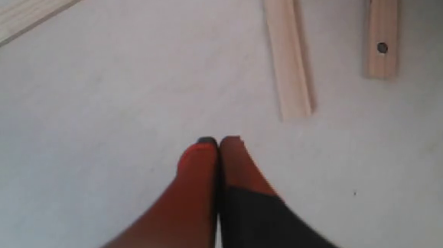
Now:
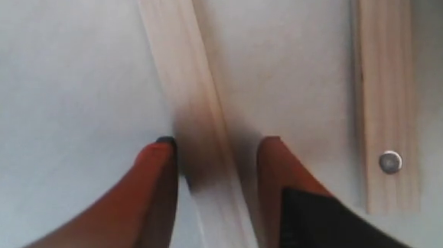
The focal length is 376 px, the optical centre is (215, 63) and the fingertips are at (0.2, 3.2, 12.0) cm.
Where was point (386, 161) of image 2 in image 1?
[381, 46]
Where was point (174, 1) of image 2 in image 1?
out of view
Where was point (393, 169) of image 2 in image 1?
[384, 51]
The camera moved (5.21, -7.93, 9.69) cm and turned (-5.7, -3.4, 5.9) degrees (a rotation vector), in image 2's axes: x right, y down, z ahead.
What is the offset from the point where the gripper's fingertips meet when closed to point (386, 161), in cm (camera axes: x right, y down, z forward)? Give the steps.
Same point in image 1: (381, 46)
Lens distortion: small
With the camera's turn undone = (381, 46) rotated by (5.7, 3.4, -5.9) degrees = (406, -12)
Shift in y = -12 − 161 = -173 px
Pixels from centre = -12 − 63 = -75 px
Depth = (focal length × move down − pixels from centre × move ahead) ÷ shift = (376 × (-7.93) − (-75) × 9.69) ÷ (-173) = (-2981.68 − (-726.75)) ÷ (-173) = -2254.93 ÷ (-173) = 13.0 cm
Right of the camera = (x − centre x) × depth ÷ focal length = (386 − 215) × 13.0 ÷ 376 = 5.9 cm
Down from the camera = (y − centre y) × depth ÷ focal length = (161 − 63) × 13.0 ÷ 376 = 3.4 cm
From the fingertips = (right, down, depth) − fingertips = (5.9, 3.4, 13.0) − (0.2, 3.2, 12.0) = (5.7, 0.2, 1.0) cm
Between the fingers? no
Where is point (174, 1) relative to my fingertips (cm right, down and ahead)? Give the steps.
Same point in image 1: out of view, so can't triangulate
Depth ≈ 12.2 cm
Right of the camera = (x − centre x) × depth ÷ focal length = (174 − 215) × 12.2 ÷ 376 = -1.3 cm
Down from the camera = (y − centre y) × depth ÷ focal length = (1 − 63) × 12.2 ÷ 376 = -2.0 cm
From the fingertips = (right, down, depth) − fingertips = (-1.3, -2.0, 12.2) − (0.2, 3.2, 12.0) = (-1.5, -5.2, 0.2) cm
Between the fingers? no
